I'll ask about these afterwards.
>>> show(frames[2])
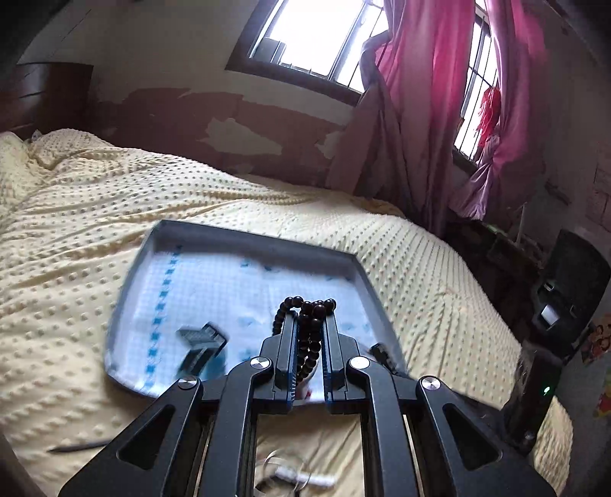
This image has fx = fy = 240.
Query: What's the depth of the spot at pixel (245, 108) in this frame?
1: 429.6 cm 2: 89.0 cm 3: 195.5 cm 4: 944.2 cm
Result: 2
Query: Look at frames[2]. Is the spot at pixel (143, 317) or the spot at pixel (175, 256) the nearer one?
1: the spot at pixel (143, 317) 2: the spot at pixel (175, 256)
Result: 1
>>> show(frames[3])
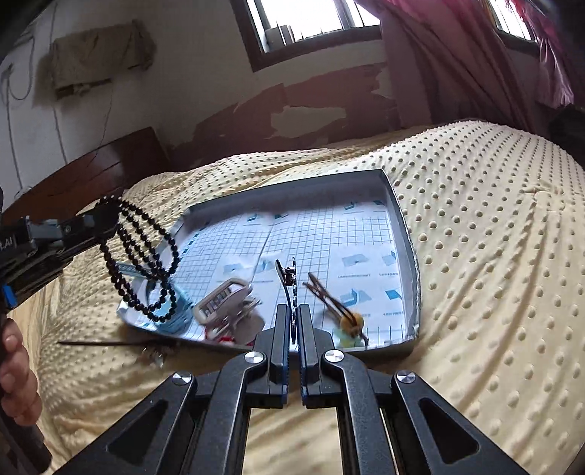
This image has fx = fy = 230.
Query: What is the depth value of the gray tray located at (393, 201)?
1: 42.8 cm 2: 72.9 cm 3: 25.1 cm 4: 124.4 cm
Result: 3
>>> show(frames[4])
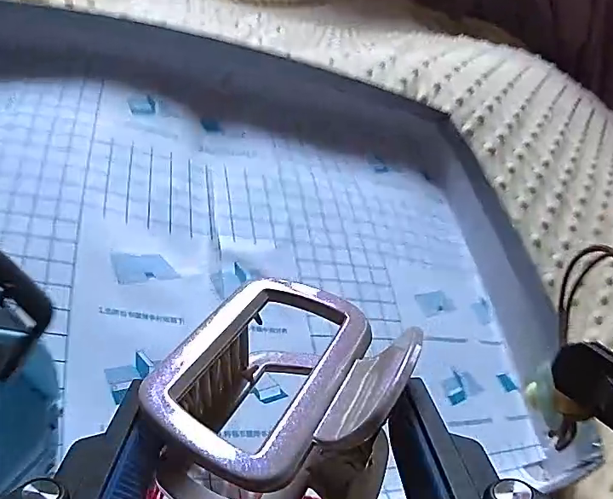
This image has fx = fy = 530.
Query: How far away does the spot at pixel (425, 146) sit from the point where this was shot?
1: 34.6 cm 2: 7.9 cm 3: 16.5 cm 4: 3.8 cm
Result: 1
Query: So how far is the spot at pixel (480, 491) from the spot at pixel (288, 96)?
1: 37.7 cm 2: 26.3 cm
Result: 2
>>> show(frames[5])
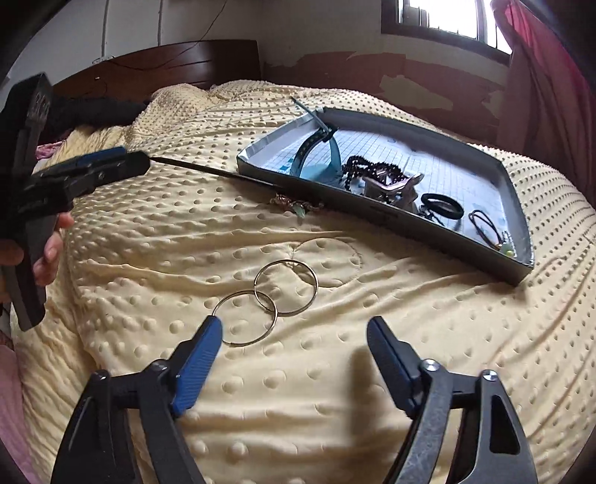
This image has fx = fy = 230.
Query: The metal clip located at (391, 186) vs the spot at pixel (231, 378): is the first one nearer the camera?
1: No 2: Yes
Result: 1
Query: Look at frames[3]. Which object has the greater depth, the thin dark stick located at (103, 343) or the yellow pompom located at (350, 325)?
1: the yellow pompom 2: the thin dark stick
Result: 2
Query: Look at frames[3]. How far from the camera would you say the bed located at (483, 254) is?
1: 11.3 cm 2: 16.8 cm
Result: 2
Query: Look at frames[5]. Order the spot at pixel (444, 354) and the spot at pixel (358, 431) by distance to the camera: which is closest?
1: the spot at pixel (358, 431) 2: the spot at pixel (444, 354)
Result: 1
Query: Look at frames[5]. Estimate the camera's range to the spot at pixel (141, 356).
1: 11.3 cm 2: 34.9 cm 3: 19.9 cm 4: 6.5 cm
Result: 1
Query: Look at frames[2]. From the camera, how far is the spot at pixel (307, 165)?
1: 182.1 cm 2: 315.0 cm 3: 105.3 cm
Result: 3
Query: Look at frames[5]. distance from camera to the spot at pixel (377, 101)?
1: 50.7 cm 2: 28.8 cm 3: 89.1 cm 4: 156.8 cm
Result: 1
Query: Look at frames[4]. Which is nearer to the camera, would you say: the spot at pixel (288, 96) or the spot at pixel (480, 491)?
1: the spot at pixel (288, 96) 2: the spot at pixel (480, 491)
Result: 2
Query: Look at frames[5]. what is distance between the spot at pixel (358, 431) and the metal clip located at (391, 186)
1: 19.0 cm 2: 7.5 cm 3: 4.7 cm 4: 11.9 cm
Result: 1
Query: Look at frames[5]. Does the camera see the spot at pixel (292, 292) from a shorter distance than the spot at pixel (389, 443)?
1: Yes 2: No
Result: 2
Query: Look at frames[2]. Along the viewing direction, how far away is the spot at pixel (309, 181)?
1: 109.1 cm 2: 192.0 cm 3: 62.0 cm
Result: 1
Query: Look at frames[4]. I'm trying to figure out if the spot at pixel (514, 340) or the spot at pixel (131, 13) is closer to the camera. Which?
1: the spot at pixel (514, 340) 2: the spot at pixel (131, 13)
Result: 1
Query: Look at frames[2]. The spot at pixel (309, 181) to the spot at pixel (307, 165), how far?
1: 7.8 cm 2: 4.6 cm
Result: 1
